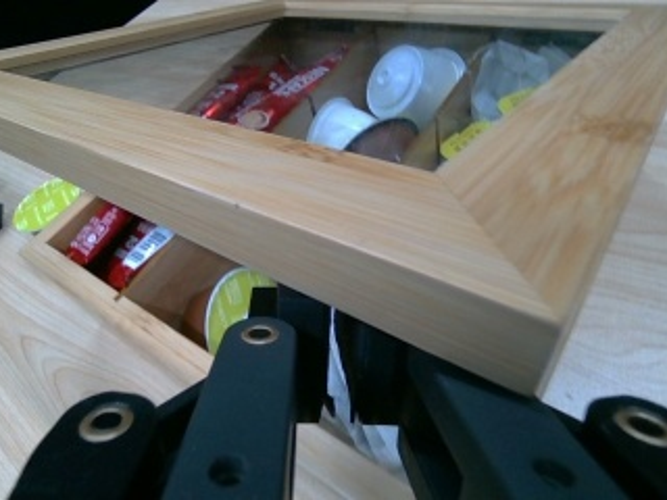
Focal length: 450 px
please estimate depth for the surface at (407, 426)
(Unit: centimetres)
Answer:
I'd estimate 7.9 centimetres.
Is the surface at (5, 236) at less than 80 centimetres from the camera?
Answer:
yes
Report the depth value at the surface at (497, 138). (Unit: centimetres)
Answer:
The surface at (497, 138) sits about 9.5 centimetres away.
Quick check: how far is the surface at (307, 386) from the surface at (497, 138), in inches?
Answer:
Straight line: 2.4 inches.
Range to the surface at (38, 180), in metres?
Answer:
I'd say 0.391 metres.
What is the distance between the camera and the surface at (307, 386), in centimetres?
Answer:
Looks like 8.2 centimetres.
